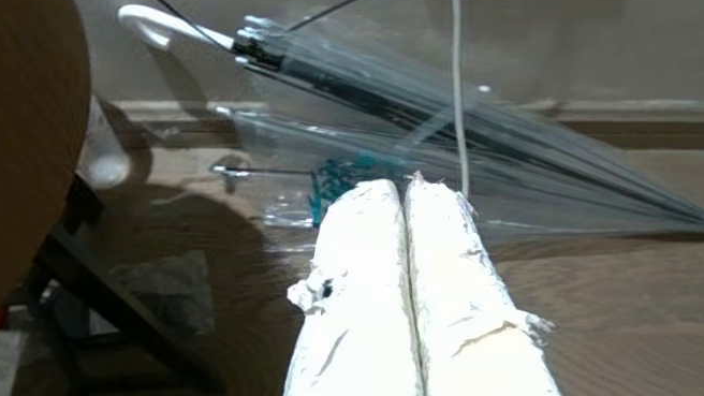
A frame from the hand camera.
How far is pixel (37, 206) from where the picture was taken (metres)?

0.33

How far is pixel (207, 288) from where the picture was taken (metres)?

0.79

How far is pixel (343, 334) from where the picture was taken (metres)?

0.08

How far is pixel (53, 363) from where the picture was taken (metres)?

0.76

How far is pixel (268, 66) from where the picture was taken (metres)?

0.70

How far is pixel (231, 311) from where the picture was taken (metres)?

0.78

